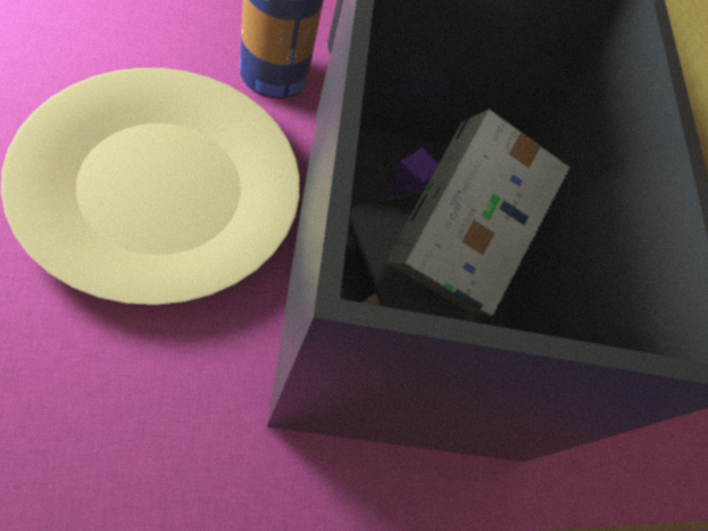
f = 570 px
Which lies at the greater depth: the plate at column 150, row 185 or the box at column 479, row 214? plate
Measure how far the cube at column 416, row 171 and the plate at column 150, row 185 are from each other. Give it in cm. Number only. 22.6
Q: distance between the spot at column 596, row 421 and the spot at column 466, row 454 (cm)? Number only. 13.9
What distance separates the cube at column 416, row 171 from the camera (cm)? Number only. 50.6
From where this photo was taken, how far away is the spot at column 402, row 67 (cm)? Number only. 48.2
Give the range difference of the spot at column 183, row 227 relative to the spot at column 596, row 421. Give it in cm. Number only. 14.6
